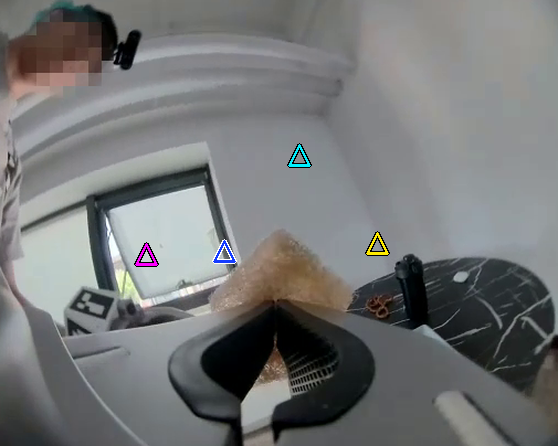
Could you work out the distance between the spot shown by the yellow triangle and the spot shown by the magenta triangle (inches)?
about 72.8 inches
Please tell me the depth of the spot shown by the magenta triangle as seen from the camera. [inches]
about 43.8 inches
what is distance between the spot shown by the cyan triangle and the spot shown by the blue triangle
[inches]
about 34.0 inches
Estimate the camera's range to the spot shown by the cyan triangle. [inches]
about 45.0 inches
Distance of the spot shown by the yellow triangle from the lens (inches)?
about 48.5 inches
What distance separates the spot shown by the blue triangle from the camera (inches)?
about 44.4 inches
